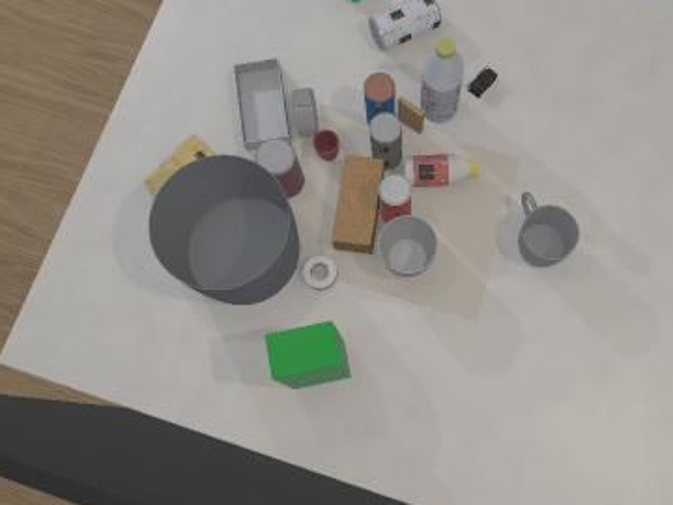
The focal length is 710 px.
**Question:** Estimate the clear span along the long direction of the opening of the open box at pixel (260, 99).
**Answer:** 153 mm

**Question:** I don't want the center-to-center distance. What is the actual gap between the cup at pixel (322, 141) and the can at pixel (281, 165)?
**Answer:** 37 mm

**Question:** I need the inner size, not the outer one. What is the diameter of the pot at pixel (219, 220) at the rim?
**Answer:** 211 mm

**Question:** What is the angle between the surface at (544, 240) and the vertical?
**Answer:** 90 deg

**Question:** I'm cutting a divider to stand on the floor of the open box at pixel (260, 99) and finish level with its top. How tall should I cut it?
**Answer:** 34 mm

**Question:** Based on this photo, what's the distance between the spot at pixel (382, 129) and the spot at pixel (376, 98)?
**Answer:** 57 mm

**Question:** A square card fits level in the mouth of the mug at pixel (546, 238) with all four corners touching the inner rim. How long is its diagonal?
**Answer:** 89 mm

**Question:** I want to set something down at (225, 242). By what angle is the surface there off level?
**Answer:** 0 deg

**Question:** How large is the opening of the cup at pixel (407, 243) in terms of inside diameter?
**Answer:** 95 mm

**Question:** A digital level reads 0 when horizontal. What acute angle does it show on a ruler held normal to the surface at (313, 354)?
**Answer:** 90 deg

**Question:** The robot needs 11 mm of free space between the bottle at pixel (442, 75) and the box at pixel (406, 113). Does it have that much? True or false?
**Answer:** true

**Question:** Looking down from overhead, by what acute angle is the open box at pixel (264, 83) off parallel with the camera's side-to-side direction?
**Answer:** 82 deg

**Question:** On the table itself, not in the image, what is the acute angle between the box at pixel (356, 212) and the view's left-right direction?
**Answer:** 81 deg

